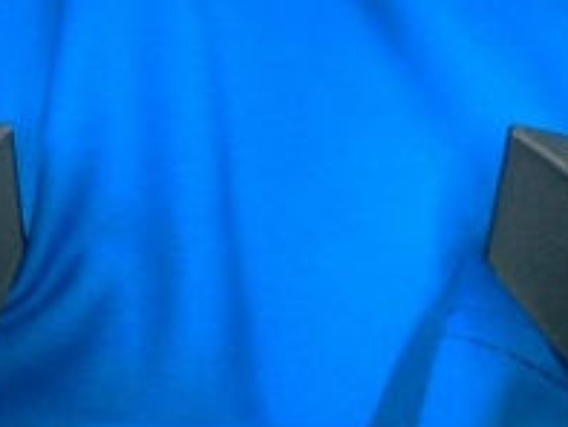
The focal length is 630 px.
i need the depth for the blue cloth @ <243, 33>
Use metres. About 0.121 meters
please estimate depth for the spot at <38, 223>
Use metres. About 0.108 meters
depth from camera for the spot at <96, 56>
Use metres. About 0.115 meters
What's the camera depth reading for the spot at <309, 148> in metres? About 0.117 meters
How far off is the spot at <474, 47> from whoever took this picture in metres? About 0.123 meters
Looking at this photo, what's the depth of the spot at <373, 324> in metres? About 0.110 meters
